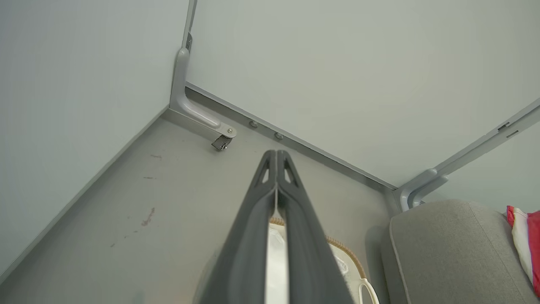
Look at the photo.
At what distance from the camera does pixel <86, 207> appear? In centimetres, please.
41.2 cm
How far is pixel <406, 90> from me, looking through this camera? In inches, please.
22.9 in
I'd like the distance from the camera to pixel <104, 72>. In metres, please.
0.282 m
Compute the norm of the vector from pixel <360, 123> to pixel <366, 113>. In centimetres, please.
4.1 cm
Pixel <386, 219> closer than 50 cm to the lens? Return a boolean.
false
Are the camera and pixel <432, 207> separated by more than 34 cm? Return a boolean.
true
